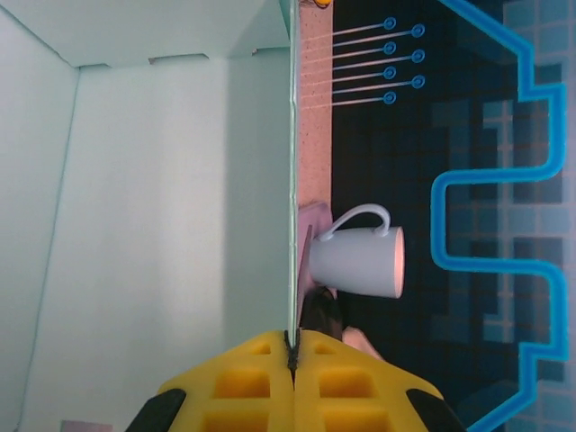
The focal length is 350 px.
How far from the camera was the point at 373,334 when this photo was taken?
0.503 meters

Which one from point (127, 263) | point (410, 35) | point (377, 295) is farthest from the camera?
point (410, 35)

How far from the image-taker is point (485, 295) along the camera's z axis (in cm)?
45.2

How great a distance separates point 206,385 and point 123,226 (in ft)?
0.322

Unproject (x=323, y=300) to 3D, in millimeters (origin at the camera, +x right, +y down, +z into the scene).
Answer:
(41, 97, 425)

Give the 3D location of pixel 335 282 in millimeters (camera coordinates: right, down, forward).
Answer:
(55, 74, 419)

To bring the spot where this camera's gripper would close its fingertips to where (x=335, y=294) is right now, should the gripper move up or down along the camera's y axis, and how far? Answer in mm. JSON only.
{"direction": "down", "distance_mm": 69}

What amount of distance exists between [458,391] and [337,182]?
32.7 cm

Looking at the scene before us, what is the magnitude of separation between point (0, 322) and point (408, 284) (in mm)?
455

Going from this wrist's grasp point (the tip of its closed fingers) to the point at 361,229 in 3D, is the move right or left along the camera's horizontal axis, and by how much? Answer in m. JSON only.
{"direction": "right", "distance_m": 0.086}

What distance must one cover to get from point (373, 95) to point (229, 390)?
1.679ft

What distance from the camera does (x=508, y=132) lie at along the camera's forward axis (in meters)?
0.449

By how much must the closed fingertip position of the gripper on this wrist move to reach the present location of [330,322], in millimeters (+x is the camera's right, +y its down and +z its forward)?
(52, 99, 363)

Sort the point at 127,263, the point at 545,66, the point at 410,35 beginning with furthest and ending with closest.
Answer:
the point at 410,35 > the point at 545,66 > the point at 127,263

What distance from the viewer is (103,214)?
0.470 feet

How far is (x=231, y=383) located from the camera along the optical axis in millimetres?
70

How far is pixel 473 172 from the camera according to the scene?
1.518ft

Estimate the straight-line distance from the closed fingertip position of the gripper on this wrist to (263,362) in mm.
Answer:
23

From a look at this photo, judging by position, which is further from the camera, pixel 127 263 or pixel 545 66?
pixel 545 66

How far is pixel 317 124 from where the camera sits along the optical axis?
0.467 metres

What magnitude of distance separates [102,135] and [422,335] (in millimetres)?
464

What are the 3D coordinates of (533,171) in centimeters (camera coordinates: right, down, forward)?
(30.6, -6.0, 43.7)

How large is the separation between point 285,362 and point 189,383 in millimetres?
19

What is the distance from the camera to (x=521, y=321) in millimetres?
437

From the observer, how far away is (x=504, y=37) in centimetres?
45.5

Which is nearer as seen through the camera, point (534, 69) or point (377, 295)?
point (377, 295)

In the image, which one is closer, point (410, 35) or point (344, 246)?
point (344, 246)
